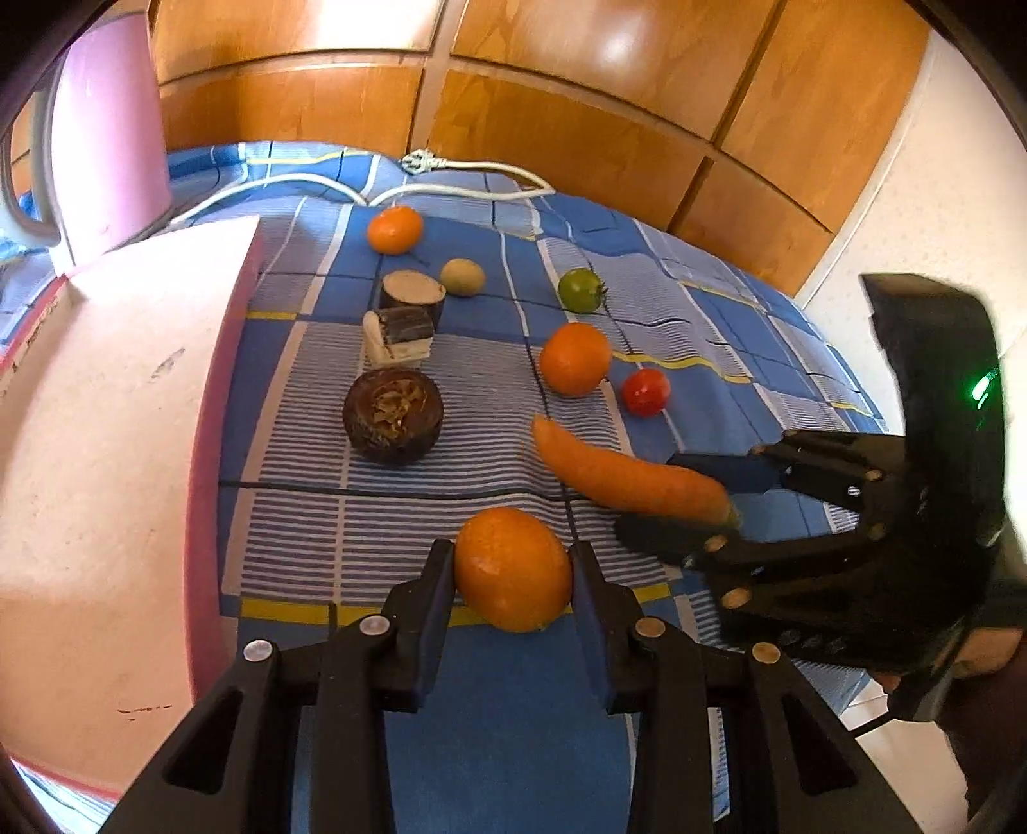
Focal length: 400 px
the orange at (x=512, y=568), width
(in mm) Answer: 34 mm
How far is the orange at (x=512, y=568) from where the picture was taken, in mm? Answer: 105 mm
